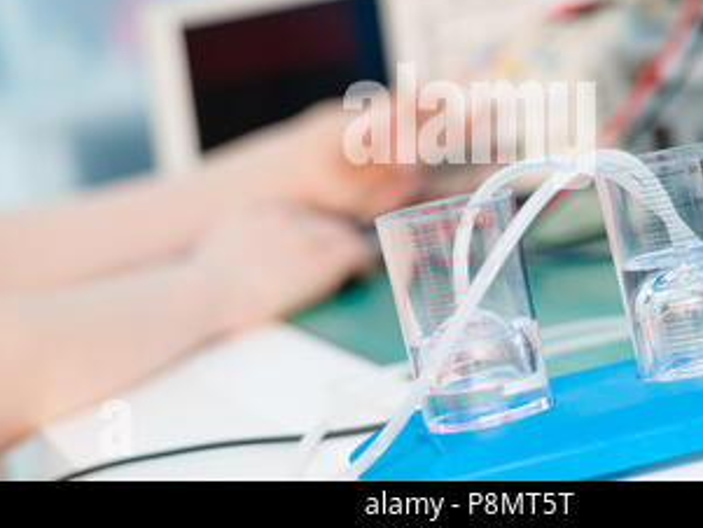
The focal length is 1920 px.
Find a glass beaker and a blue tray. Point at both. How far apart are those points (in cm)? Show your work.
Glass beaker: at (489, 332), depth ≈ 55.4 cm
Blue tray: at (634, 421), depth ≈ 52.1 cm
Gap in the image plane ≈ 4.4 cm
Depth gap = 55.4 − 52.1 = 3.3 cm
Distance = √(gap in the image plane² + depth gap²) = √(4.4² + 3.3²) = 5.5 cm
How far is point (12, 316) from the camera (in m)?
0.747
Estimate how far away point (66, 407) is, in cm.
74.2
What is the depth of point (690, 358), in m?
0.553
